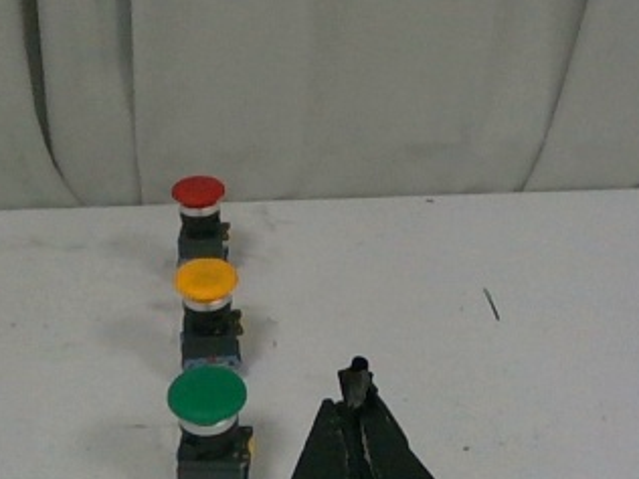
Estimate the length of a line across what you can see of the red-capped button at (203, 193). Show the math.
Actual size ~ 3.6 cm
Edges: (172, 193), (223, 193)
Apparent size = 223 - 172 = 51 px
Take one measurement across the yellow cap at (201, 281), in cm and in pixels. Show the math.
Actual size ~ 3.6 cm
Edges: (174, 281), (235, 281)
Apparent size = 235 - 174 = 61 px
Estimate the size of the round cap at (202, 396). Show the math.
Actual size ~ 3.7 cm
Edges: (168, 396), (245, 396)
Apparent size = 245 - 168 = 77 px
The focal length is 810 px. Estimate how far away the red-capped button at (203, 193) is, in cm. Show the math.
Depth = focal length * actual size / apparent size = 810 * 3.6 / 51 = 57.2 cm
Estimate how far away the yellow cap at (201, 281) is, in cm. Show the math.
Depth = focal length * actual size / apparent size = 810 * 3.6 / 61 = 47.8 cm
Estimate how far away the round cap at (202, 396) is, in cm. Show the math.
Depth = focal length * actual size / apparent size = 810 * 3.7 / 77 = 38.9 cm
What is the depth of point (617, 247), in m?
0.637
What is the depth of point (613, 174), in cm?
70.9
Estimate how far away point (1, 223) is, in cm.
69.6
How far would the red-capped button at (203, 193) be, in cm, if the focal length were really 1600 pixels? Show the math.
Depth = focal length * actual size / apparent size = 1600 * 3.6 / 51 = 112.9 cm
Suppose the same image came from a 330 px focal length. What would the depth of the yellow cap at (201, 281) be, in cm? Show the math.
Depth = focal length * actual size / apparent size = 330 * 3.6 / 61 = 19.5 cm
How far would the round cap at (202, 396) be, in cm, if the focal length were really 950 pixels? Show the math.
Depth = focal length * actual size / apparent size = 950 * 3.7 / 77 = 45.6 cm
